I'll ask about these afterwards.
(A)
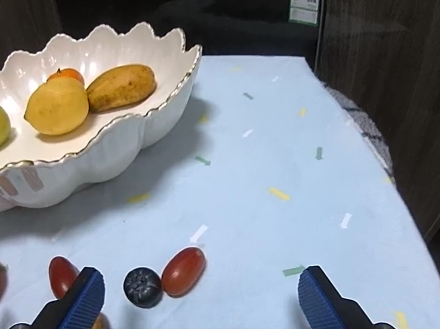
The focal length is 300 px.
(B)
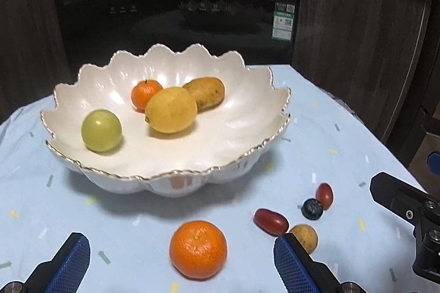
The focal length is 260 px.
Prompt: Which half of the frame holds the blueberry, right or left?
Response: right

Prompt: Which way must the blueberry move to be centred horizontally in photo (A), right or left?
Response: right

